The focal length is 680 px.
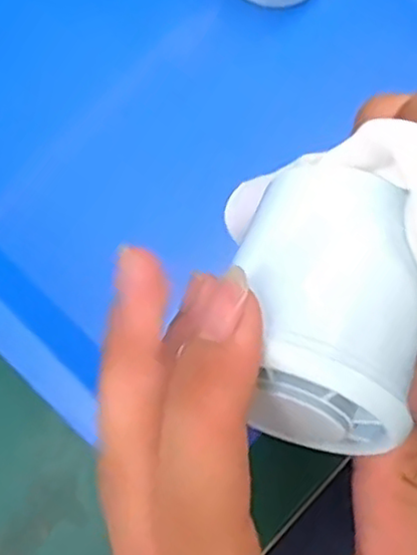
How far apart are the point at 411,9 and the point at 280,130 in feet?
0.285

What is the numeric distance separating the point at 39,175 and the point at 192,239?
0.080 meters

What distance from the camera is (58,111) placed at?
34.3 cm

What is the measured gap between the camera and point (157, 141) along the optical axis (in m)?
0.351

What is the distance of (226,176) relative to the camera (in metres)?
0.357

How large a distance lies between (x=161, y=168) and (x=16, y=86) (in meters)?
0.079

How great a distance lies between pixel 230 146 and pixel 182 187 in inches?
1.33

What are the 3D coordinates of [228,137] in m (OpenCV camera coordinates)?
(0.011, -0.074, 0.357)

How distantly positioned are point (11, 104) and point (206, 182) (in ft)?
0.331

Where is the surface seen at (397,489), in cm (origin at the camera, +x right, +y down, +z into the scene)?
(4.9, 5.5, 17.6)

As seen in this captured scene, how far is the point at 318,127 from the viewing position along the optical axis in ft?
1.137

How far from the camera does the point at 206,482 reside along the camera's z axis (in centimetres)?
13.4

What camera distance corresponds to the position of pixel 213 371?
0.136 meters

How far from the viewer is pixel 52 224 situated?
326 millimetres

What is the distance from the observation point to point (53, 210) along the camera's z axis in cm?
32.9

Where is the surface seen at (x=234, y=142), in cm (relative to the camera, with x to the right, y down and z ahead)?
(1.4, -7.2, 35.7)

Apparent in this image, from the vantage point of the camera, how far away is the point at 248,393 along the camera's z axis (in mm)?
135
